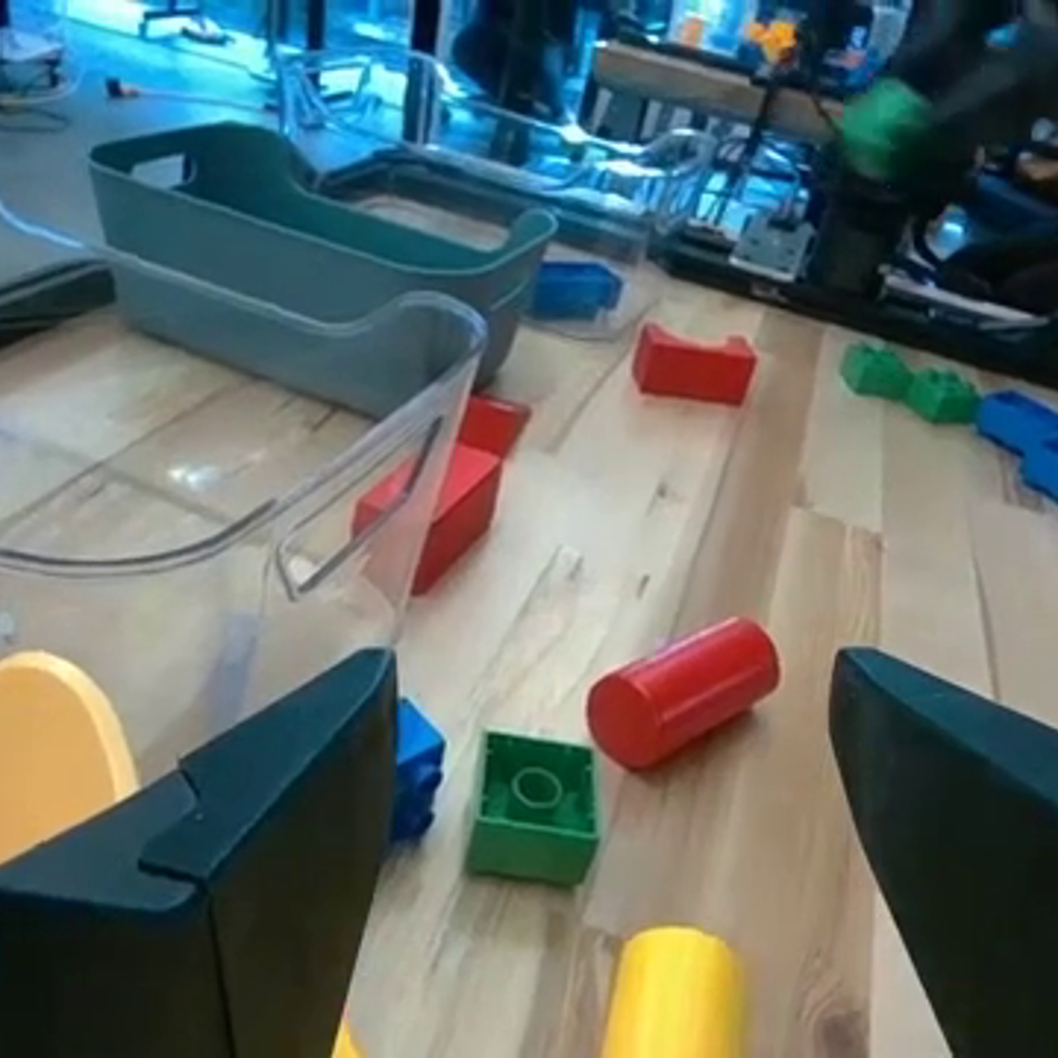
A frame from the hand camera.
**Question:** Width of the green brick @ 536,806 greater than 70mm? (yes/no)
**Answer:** no

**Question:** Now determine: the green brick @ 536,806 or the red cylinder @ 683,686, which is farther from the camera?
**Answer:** red cylinder

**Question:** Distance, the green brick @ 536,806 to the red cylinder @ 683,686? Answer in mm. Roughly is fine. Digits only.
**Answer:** 65

